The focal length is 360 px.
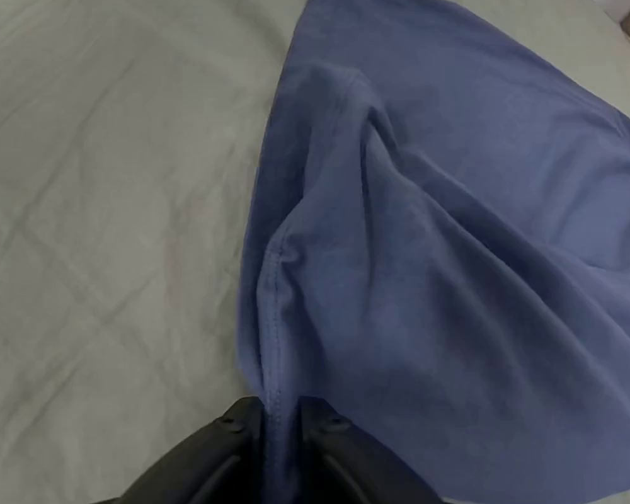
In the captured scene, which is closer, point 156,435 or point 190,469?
point 190,469

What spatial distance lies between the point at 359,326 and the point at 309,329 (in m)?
0.020

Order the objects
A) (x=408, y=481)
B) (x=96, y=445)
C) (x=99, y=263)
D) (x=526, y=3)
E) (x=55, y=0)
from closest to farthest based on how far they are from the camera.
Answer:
(x=408, y=481) < (x=96, y=445) < (x=99, y=263) < (x=55, y=0) < (x=526, y=3)

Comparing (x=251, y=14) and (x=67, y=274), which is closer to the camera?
(x=67, y=274)

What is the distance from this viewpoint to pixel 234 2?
7.04 inches

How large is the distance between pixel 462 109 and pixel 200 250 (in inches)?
6.90

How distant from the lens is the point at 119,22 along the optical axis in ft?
0.499

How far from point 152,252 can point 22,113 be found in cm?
10.0

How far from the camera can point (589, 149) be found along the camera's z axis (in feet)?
0.736

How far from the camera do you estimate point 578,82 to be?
28.5cm

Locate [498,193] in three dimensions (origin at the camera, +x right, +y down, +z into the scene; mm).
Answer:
(101, -32, 181)

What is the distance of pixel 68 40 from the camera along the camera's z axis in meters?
0.140

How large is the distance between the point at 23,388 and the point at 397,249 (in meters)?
0.150

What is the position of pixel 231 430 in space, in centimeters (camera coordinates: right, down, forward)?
(-2.1, 4.7, 8.5)

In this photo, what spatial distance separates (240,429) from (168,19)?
20.1 cm

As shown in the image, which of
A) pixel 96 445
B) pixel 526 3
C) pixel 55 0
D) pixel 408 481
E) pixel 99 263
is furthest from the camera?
pixel 526 3

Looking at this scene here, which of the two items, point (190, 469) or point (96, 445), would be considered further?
point (96, 445)

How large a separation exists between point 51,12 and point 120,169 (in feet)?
0.471

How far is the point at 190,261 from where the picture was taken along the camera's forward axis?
0.118 meters

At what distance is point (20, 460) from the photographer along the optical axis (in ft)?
0.252

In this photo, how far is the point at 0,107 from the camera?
116 millimetres

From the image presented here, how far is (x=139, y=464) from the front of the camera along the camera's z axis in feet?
0.295

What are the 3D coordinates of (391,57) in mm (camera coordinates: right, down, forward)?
(49, -120, 199)
